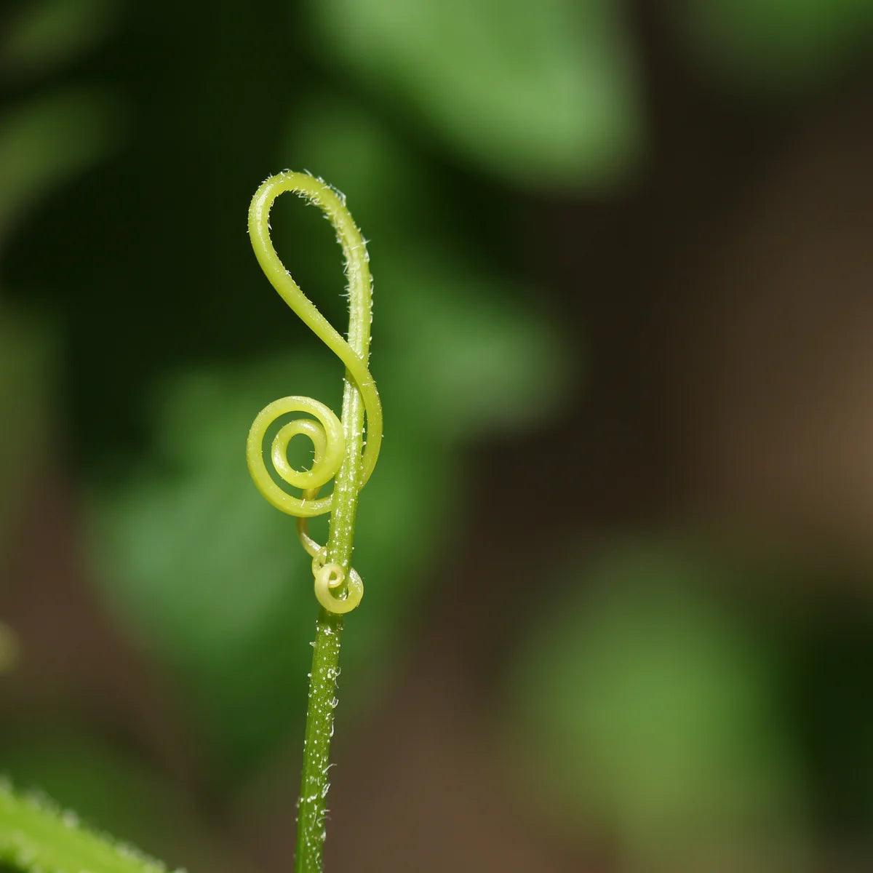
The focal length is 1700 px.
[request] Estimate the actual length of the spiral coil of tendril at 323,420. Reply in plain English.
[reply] 31 mm or so.
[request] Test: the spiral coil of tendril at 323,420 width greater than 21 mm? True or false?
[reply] false
